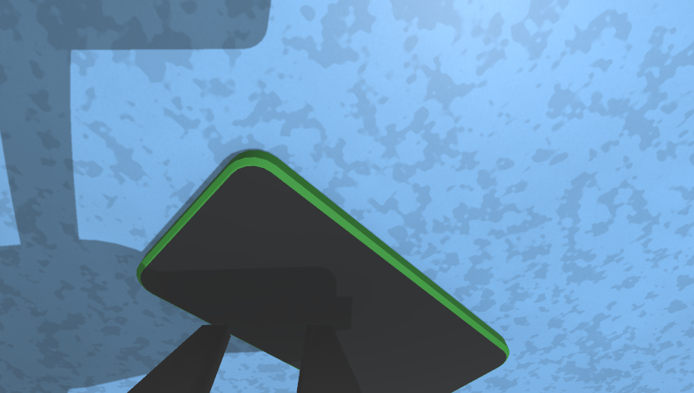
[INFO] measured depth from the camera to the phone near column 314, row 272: 5.0 inches.
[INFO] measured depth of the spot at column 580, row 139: 4.5 inches.
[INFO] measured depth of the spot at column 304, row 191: 4.4 inches.
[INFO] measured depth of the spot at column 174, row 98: 4.0 inches.
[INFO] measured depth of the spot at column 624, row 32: 3.9 inches.
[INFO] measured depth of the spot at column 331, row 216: 4.6 inches.
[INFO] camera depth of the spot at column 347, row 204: 4.8 inches.
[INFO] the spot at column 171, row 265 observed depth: 4.8 inches.
